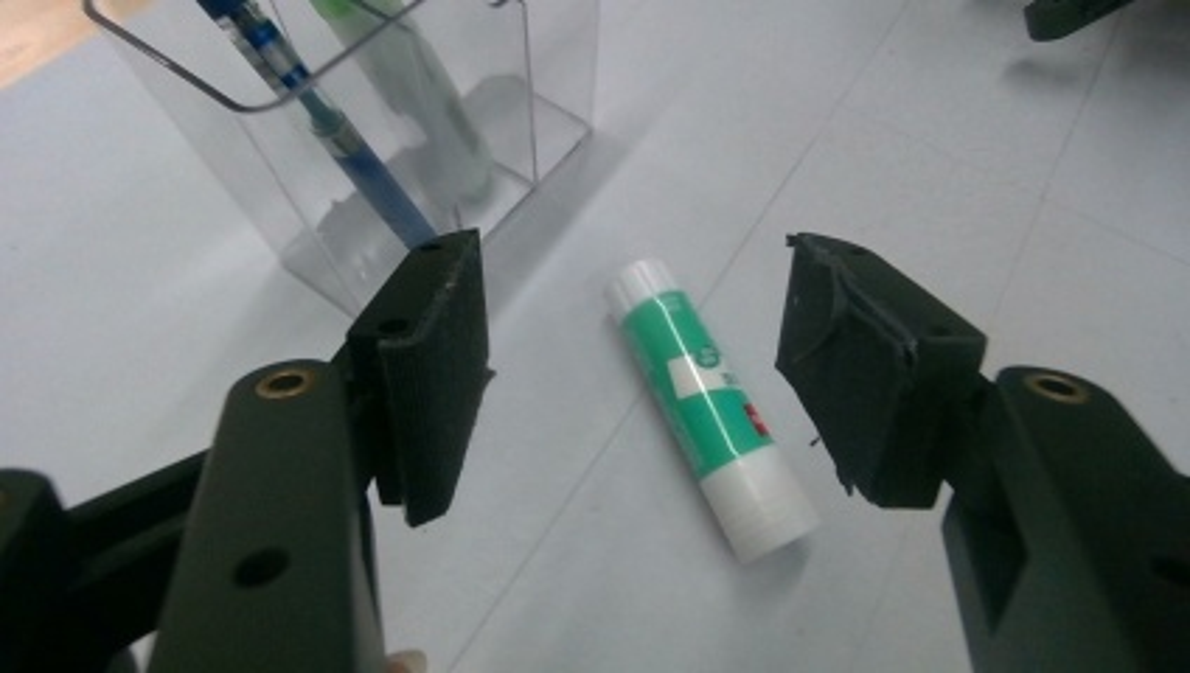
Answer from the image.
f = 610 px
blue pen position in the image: [338, 138]
